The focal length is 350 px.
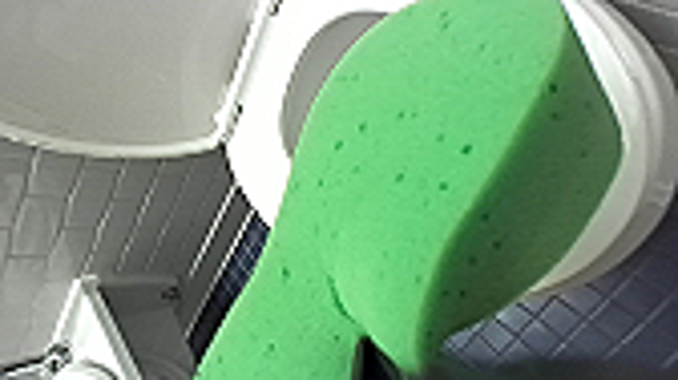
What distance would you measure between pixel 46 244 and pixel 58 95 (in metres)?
0.51

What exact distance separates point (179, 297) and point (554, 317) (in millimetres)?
978

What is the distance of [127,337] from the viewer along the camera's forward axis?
0.93 metres

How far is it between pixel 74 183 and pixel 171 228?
28.1 cm

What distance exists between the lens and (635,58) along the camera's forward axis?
243mm

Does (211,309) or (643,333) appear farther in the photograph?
(211,309)

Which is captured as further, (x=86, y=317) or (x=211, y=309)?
(x=211, y=309)

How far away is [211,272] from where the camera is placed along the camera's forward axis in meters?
1.16

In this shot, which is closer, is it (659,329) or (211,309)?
(659,329)

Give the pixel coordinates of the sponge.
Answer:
[445, 192]

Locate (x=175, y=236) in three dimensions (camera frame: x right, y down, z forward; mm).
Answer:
(-429, 121, 982)

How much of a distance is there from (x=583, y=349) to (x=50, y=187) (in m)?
1.01

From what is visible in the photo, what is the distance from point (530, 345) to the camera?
2.038ft

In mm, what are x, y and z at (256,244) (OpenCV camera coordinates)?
(-227, 160, 1096)

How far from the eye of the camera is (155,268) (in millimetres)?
995

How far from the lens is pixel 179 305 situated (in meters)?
1.15

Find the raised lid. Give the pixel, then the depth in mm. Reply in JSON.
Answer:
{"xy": [123, 66], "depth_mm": 419}

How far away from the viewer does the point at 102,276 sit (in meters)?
0.89

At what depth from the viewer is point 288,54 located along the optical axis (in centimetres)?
46.9
